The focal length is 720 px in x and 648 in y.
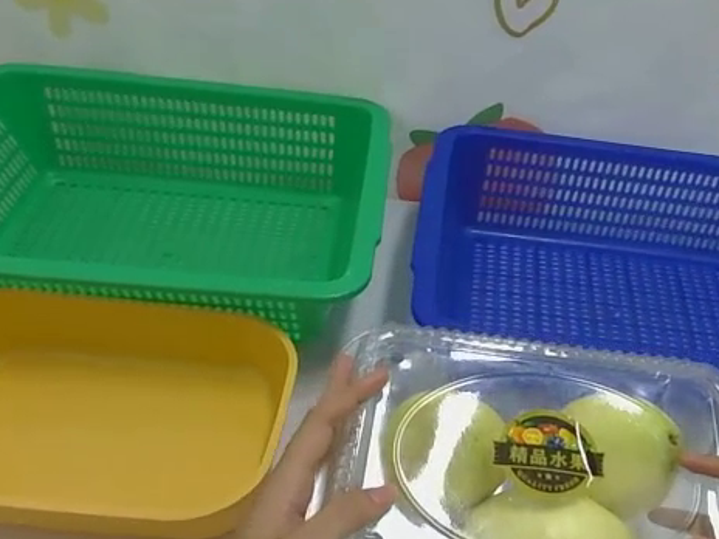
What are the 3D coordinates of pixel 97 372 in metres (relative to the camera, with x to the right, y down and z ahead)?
(-0.184, 0.082, 0.537)

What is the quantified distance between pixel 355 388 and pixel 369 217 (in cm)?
20.8

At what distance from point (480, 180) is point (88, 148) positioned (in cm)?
35.9

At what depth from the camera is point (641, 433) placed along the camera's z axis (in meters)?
0.35

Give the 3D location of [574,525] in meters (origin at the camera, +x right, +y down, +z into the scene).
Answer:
(0.104, 0.138, 0.337)

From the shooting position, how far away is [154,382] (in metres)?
0.53

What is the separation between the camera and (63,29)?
0.65 m

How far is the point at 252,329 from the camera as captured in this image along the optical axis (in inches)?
22.26

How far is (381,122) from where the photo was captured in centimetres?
62.7

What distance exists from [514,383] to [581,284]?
0.950ft

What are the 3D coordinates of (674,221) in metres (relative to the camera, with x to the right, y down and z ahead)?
(0.295, -0.050, 0.649)

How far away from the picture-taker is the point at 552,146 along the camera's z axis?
2.014 ft

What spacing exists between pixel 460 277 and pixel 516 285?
50 mm

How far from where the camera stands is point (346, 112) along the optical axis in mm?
636

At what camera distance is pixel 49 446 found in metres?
0.49

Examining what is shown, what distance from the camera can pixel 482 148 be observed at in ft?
2.06
